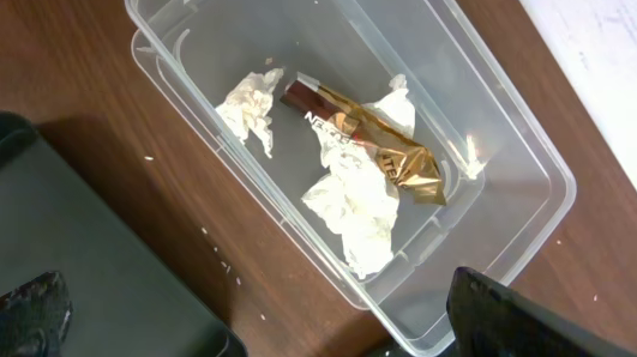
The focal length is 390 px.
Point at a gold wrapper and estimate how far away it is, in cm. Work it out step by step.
Position in the image: (403, 158)
Endpoints: (297, 80), (442, 191)
Size in the image = √((442 − 297)² + (191 − 80)²) = 183 px
Real size ≈ 15.5 cm
Distance from the camera = focal length × real size / size in the image = 390 × 15.5 / 183 = 33.0 cm
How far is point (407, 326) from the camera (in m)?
0.29
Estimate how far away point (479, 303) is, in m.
0.08
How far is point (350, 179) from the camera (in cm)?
33.6
